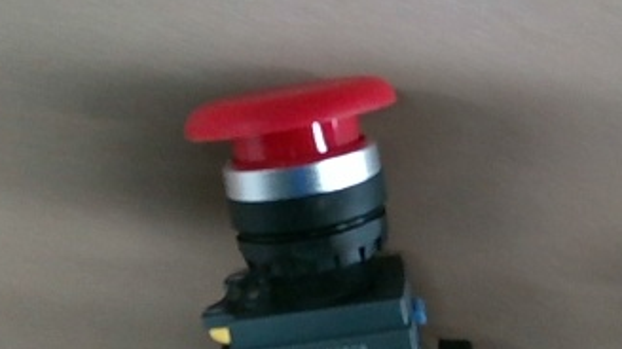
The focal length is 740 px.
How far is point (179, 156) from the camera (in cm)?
15.2
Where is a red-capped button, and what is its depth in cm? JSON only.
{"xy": [292, 124], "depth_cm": 12.7}
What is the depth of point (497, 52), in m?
0.15
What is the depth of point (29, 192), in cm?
15.2
